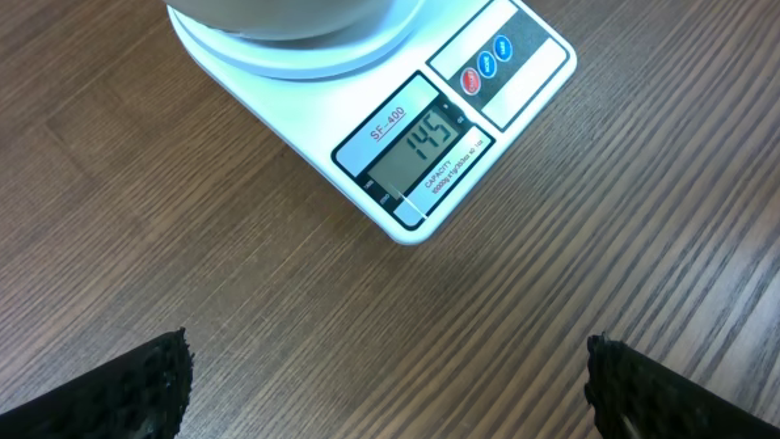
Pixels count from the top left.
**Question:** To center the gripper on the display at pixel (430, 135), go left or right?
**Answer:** Right.

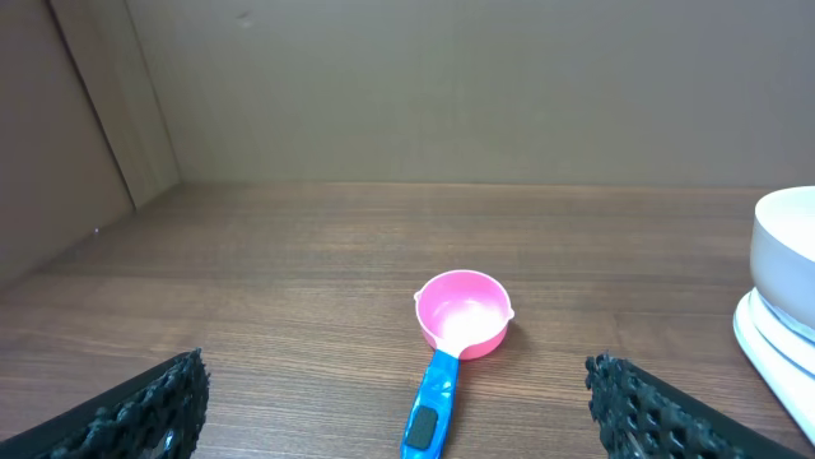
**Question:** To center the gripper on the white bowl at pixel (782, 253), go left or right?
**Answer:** Right.

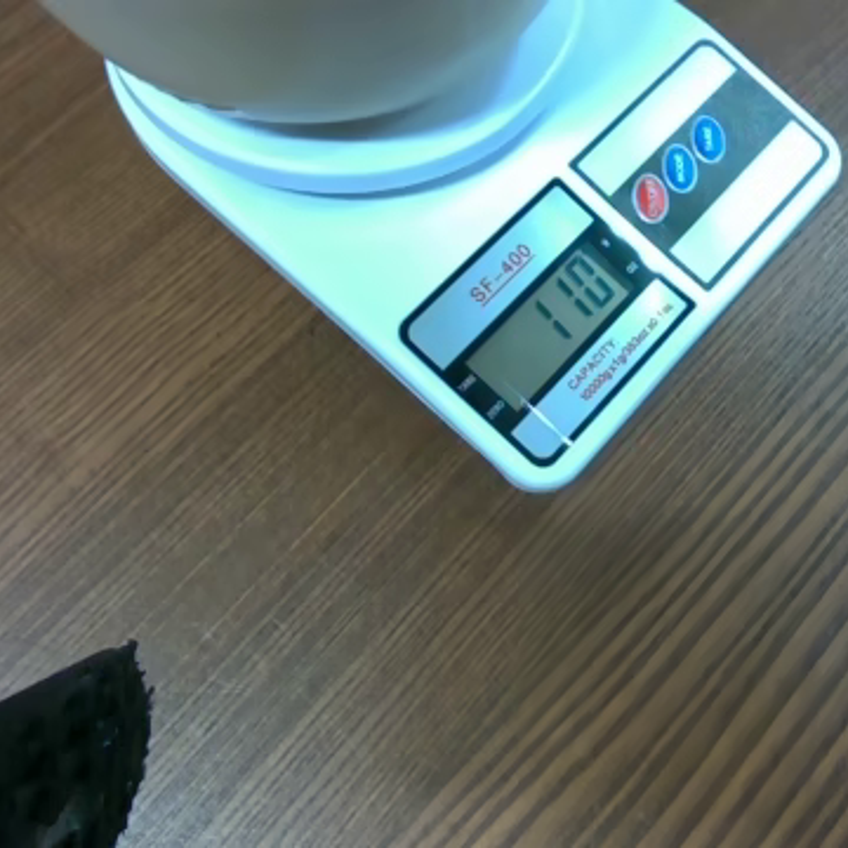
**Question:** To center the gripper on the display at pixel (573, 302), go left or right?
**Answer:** Right.

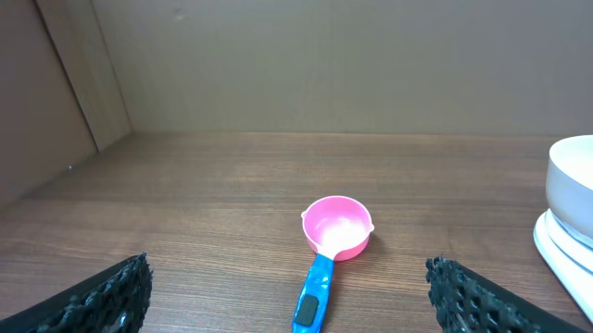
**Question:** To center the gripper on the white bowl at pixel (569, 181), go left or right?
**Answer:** Right.

